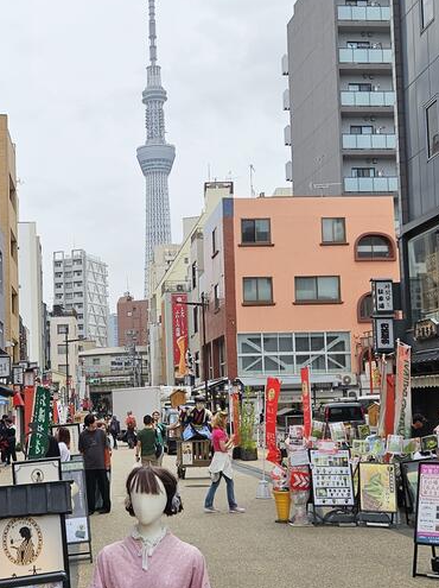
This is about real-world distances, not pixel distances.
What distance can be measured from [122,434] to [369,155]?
82.4 ft

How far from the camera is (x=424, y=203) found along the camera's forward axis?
29126mm

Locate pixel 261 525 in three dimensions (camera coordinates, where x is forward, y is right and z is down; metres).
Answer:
(17.04, 0.78, 4.31)

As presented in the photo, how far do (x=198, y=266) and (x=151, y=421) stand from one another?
49.1m

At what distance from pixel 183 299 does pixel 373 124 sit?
22.0 meters

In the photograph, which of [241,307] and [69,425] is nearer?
[69,425]

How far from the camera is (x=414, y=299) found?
30.3 m

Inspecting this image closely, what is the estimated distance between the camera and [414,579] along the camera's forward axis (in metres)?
11.4

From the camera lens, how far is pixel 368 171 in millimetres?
63444

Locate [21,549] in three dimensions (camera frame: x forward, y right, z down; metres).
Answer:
(7.34, -1.61, 2.08)

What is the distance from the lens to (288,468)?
57.6ft

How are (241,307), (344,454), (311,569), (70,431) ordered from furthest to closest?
1. (241,307)
2. (70,431)
3. (344,454)
4. (311,569)

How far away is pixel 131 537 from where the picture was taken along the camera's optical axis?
13.4 ft

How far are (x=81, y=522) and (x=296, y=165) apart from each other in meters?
61.7

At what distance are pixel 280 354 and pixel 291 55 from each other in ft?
81.4

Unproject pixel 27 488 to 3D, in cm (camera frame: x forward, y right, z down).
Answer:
(747, -158, 161)

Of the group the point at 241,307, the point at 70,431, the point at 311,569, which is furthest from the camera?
the point at 241,307

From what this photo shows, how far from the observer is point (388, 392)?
20834 millimetres

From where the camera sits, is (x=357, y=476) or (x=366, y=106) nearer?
(x=357, y=476)

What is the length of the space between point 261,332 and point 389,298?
27701mm

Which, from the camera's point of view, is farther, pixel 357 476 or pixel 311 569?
pixel 357 476

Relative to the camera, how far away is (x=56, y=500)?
744cm

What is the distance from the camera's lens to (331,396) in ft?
173
